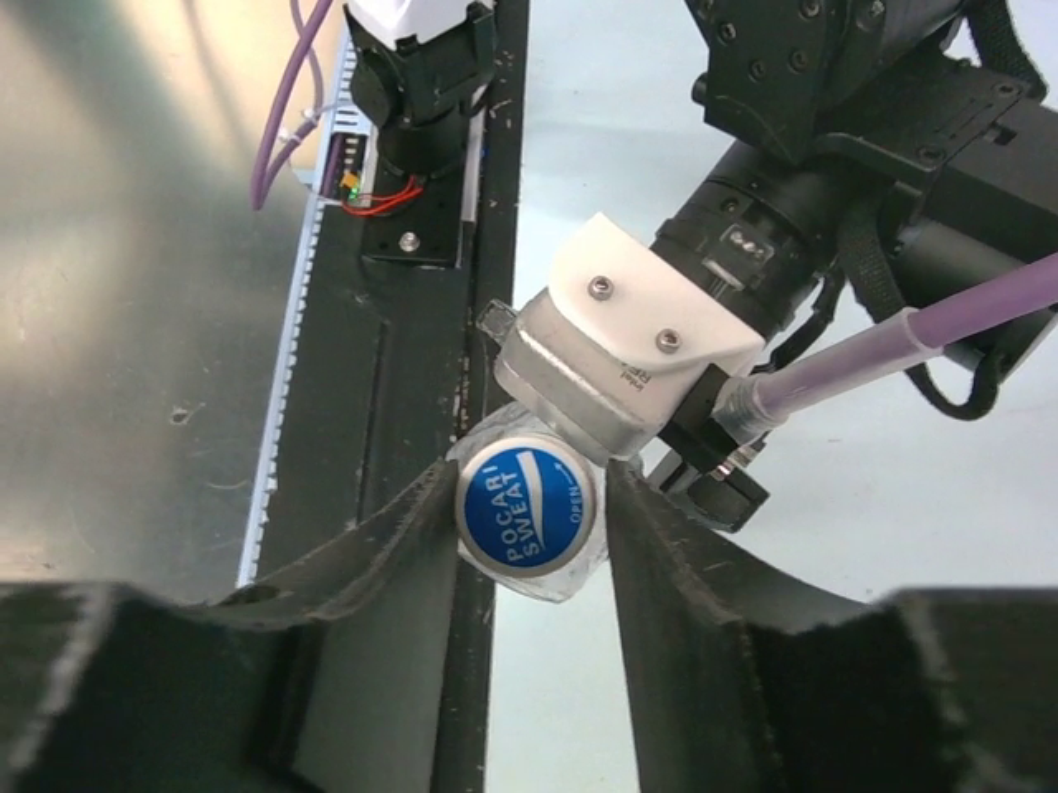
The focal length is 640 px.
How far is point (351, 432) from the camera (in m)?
0.436
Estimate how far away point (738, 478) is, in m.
0.192
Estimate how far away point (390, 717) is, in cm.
7.6
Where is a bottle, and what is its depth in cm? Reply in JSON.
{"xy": [531, 521], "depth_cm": 13.0}
